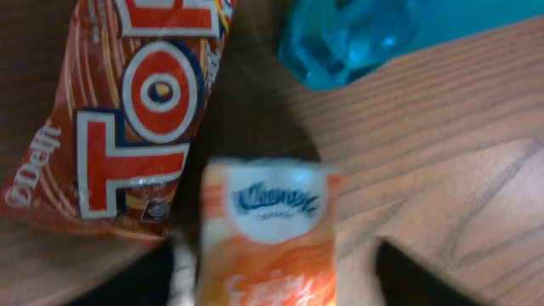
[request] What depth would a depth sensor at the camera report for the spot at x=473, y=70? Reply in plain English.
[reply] The depth of the spot at x=473, y=70 is 144 mm.
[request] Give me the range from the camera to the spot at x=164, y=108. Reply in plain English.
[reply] The spot at x=164, y=108 is at a depth of 80 mm.
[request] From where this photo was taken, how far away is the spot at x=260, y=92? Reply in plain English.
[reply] The spot at x=260, y=92 appears at a camera distance of 113 mm.
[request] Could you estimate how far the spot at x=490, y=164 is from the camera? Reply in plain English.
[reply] Looking through the camera, the spot at x=490, y=164 is about 155 mm away.
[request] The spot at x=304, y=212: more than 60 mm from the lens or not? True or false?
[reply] true
